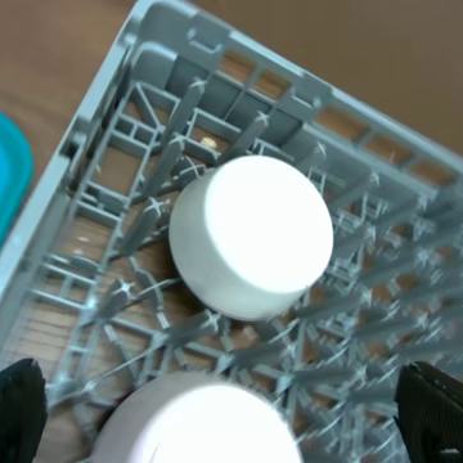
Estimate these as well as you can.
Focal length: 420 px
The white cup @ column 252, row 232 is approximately 11.2 cm in width.
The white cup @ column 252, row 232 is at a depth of 26.1 cm.
